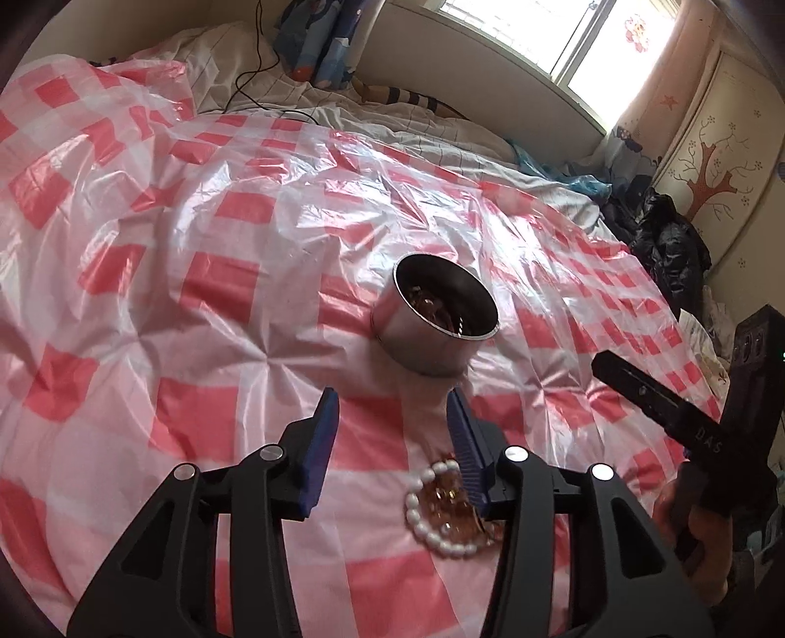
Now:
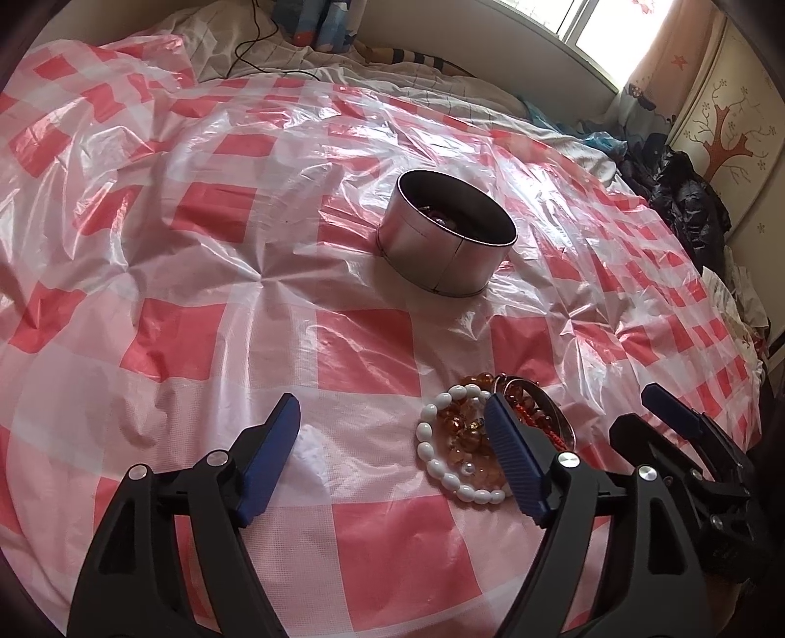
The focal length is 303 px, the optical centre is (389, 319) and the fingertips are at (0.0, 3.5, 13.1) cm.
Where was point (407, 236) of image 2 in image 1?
[400, 325]
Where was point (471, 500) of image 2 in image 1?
[449, 553]
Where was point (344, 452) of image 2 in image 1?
[350, 520]
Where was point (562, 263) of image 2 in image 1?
[539, 332]
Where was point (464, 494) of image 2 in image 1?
[444, 549]
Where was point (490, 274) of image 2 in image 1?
[472, 357]
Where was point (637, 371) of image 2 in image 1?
[602, 432]
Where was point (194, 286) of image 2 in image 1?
[207, 367]
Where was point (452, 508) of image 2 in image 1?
[434, 560]
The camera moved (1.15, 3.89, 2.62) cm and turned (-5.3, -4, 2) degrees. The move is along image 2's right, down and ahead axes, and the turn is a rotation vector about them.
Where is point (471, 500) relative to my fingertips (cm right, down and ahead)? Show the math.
In image 1: (449, 553)
Lens distortion: too large to triangulate
Depth ≈ 12.3 cm
Right of the camera ≈ 3.9 cm
Down from the camera ≈ 8.7 cm
From the fingertips = (right, down, depth) - fingertips = (3.9, 8.7, 12.3) - (0.0, 3.5, 13.1) = (3.9, 5.2, -0.8) cm
Between the fingers? no
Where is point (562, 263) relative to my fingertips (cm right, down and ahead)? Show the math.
In image 1: (539, 332)
Lens distortion: too large to triangulate
Depth ≈ 28.3 cm
Right of the camera ≈ 18.5 cm
Down from the camera ≈ -6.0 cm
From the fingertips = (right, down, depth) - fingertips = (18.5, -6.0, 28.3) - (0.0, 3.5, 13.1) = (18.5, -9.5, 15.2) cm
Between the fingers? no
